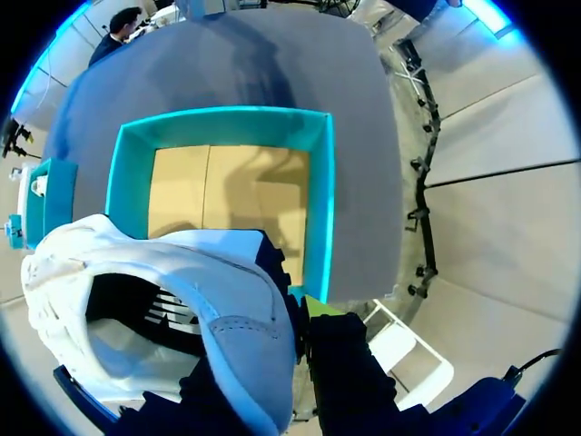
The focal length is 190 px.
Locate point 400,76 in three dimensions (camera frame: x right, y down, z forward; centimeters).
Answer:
(111.9, -145.3, 124.7)

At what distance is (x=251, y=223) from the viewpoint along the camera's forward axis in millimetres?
372

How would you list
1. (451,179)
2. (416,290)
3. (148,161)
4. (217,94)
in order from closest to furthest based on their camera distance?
(148,161) → (217,94) → (451,179) → (416,290)

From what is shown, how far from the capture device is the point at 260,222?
0.373m

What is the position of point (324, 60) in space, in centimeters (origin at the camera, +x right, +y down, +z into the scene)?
(10.1, -45.5, 38.9)

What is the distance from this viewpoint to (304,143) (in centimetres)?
34.5

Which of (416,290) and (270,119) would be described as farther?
(416,290)

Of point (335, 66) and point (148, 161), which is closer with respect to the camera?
point (148, 161)

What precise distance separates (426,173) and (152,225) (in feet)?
5.438

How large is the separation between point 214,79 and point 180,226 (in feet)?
1.235

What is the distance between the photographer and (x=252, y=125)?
28.6 centimetres

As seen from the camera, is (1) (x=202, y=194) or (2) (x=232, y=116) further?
(1) (x=202, y=194)

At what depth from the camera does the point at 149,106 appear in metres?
0.348

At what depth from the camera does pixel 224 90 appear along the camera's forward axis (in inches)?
14.46

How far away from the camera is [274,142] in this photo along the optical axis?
1.156 feet

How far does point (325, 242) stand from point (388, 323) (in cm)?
153.0

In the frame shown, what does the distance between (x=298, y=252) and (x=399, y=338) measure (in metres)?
0.966

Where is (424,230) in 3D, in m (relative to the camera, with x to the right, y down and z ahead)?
(1.085, 0.061, 1.259)

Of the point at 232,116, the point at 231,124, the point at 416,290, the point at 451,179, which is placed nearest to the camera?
the point at 232,116

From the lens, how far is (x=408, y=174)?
4.074 feet

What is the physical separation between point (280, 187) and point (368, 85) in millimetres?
391

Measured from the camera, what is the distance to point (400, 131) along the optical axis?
1234mm

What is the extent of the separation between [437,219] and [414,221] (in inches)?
8.48
